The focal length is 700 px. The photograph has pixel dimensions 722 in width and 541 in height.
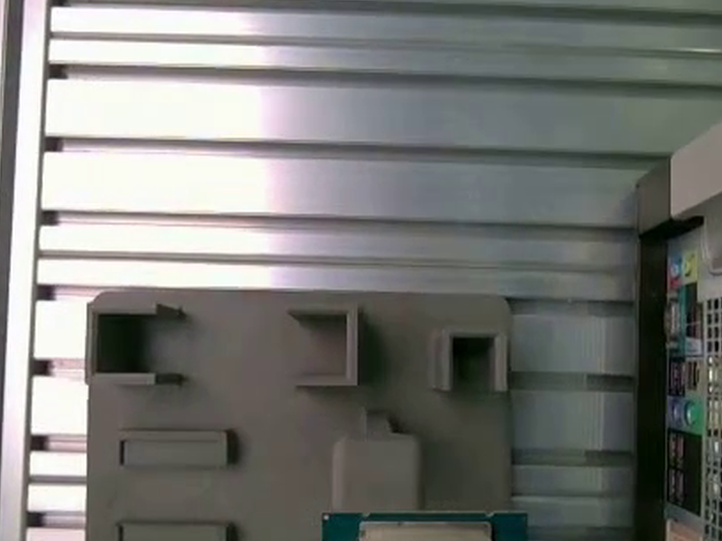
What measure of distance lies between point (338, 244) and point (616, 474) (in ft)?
0.624

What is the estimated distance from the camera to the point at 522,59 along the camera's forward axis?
0.386 meters

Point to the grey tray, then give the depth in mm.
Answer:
(223, 382), 360 mm

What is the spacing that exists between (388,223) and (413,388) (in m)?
0.088

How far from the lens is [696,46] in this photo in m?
0.384

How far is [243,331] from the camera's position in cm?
36.4

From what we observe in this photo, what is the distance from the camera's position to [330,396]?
358 mm

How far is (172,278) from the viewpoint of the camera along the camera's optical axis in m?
0.376

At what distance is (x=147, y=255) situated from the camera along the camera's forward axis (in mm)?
378

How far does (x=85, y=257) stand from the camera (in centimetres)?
38.0

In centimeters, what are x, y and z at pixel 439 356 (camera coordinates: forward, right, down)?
(32.4, 3.7, 4.0)

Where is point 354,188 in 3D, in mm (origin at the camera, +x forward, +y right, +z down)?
(379, -3, -43)

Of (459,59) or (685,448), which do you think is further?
(459,59)

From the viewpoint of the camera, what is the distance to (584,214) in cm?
37.4

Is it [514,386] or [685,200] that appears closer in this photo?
[685,200]

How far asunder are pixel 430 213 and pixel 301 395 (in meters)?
0.117

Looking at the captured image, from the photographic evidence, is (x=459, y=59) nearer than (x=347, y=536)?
No

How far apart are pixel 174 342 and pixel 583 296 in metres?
0.216
